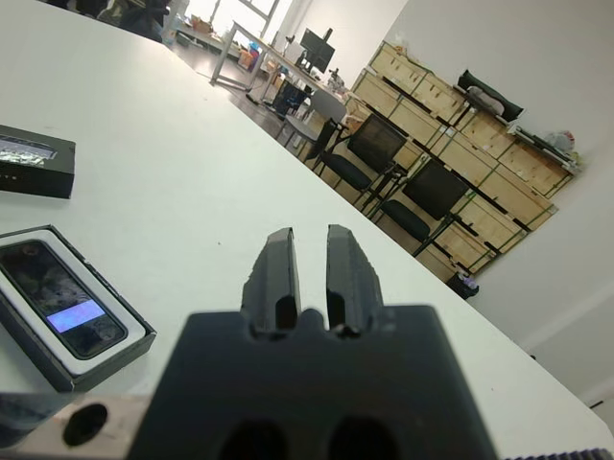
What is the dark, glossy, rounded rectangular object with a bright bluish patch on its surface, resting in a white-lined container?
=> It appears to be a smartphone or a similar device with a glossy black face.
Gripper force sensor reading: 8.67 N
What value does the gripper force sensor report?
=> The gripper force sensor reports 8.67 N.
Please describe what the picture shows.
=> The picture shows a tilted view of a room from behind a dark two-fingered gripper above a white table, with an open box holding a glossy black device and another dark box at the left, and black chairs and wooden cabinets in the background.
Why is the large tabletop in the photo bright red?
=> It is not red; it is white.
ok so the box at (134, 351) and the spot at pixel (591, 356), which one is further away from the camera in this shot
=> the spot at pixel (591, 356)
